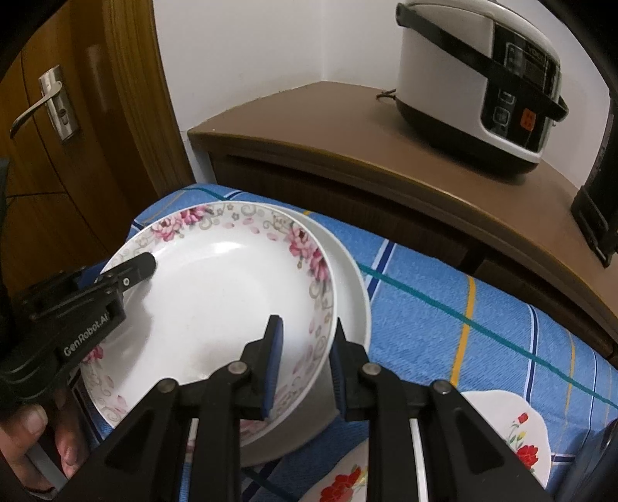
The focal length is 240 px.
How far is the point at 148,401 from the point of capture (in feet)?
0.177

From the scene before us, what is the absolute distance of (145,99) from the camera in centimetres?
17.7

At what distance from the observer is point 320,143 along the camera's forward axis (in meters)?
0.206

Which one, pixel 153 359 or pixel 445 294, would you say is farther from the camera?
pixel 445 294

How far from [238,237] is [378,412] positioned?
0.150 m

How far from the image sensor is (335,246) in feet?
0.568

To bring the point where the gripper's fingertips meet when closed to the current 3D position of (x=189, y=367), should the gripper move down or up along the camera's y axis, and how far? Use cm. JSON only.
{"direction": "down", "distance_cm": 2.7}

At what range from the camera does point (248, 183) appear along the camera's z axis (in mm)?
282

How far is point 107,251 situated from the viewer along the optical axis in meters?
0.391

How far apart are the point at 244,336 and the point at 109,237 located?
0.467 meters

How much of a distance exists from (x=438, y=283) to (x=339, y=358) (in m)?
0.118

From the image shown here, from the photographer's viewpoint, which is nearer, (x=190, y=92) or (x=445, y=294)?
(x=445, y=294)

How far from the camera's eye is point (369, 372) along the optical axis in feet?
0.241

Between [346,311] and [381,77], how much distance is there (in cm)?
53.7

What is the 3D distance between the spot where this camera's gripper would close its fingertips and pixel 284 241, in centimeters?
5.9

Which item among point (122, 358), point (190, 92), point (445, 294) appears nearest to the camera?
point (122, 358)

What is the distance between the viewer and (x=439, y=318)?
142mm

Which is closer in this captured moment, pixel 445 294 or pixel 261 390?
pixel 261 390

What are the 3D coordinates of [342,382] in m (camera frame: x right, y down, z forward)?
(0.014, 0.042, 0.075)

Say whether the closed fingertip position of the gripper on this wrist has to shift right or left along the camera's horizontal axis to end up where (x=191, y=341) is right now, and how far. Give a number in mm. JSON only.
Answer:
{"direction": "left", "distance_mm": 71}

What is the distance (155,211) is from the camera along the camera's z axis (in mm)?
240

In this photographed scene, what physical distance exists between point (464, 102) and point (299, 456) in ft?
0.973

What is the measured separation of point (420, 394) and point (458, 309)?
0.357 feet

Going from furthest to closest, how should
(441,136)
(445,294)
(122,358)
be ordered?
(441,136) > (445,294) > (122,358)

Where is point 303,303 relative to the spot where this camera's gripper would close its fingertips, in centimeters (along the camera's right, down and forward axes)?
(0.0, -1.4, 0.4)

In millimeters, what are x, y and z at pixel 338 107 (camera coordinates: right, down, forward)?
(54, -228, 288)

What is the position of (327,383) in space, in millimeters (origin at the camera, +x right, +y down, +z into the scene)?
(15, 67, 121)
